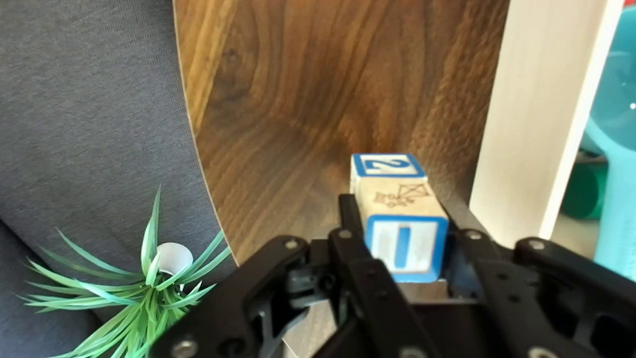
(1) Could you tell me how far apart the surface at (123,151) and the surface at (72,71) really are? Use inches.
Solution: 7.4 inches
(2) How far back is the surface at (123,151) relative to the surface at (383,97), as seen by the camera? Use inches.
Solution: 25.4 inches
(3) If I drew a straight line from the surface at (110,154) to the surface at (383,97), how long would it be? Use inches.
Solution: 32.4 inches
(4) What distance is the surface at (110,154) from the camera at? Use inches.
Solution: 32.6 inches
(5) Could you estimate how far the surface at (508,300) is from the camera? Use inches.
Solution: 3.5 inches
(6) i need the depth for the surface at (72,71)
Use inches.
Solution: 29.7 inches
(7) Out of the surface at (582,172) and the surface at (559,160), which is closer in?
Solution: the surface at (559,160)
